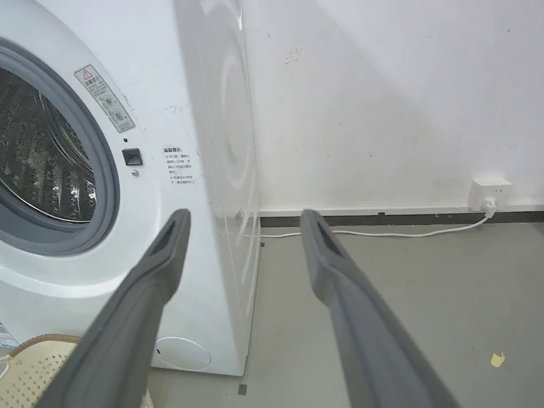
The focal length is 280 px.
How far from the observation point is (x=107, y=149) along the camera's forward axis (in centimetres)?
33.2

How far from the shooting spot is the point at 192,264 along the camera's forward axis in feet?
1.28

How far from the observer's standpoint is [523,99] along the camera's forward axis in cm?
77.3

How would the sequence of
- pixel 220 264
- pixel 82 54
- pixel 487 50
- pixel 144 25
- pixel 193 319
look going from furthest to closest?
pixel 487 50 → pixel 193 319 → pixel 220 264 → pixel 82 54 → pixel 144 25

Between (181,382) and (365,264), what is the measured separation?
0.56m

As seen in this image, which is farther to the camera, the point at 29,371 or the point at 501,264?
the point at 501,264

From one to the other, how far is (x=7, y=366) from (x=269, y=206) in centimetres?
76.8

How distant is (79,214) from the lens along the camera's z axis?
0.54 meters

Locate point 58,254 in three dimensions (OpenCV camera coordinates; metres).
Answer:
(-0.367, 0.087, 0.429)

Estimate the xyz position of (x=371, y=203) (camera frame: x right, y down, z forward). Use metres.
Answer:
(0.318, -0.004, 0.941)

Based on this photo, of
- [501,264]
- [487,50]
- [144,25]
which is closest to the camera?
[144,25]

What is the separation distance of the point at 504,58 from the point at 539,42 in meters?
0.08

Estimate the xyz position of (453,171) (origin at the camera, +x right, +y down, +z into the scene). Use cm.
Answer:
(53.4, -9.8, 88.1)

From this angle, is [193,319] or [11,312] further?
[11,312]

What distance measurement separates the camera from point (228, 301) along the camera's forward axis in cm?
43.0

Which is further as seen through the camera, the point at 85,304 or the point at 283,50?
the point at 283,50

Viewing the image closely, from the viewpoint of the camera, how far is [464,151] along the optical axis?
2.788ft

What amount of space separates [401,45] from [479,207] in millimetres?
535

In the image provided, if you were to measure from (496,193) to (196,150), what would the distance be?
933 millimetres

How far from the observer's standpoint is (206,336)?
0.48 metres

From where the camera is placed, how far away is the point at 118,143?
0.33 meters

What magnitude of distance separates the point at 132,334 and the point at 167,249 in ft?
0.10

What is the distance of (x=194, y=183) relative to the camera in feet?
1.07
